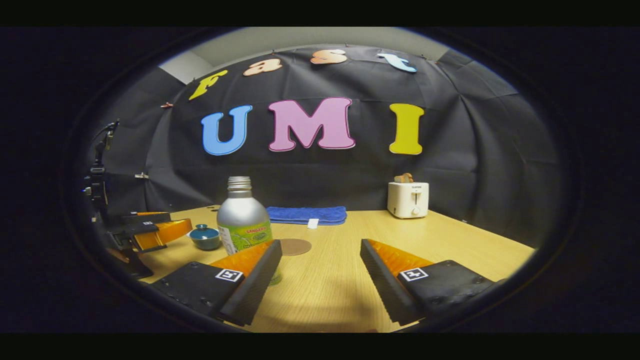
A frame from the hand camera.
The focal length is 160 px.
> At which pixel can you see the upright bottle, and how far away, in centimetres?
(244, 225), 14.3 centimetres
